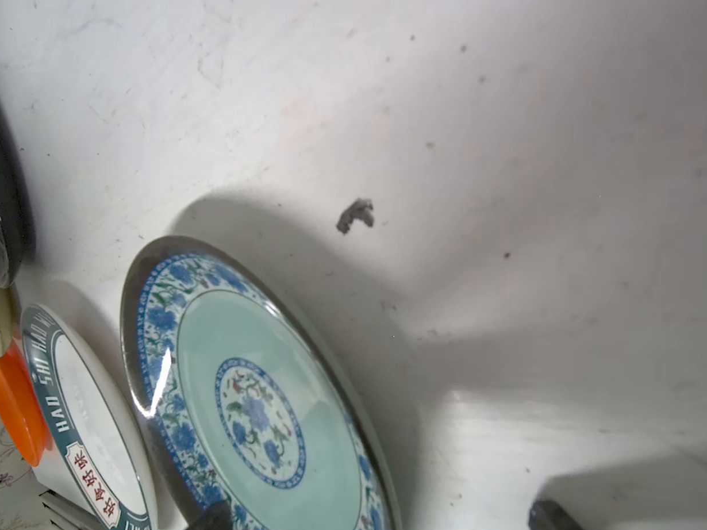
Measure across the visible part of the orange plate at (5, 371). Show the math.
Real size ≈ 12.8 cm
Opposite edges: (0, 357), (36, 465)
Size in the image = sqrt((36 - 0)^2 + (465 - 357)^2) = 114 px
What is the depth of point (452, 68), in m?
0.078
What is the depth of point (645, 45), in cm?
6.0
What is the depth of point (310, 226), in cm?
11.1
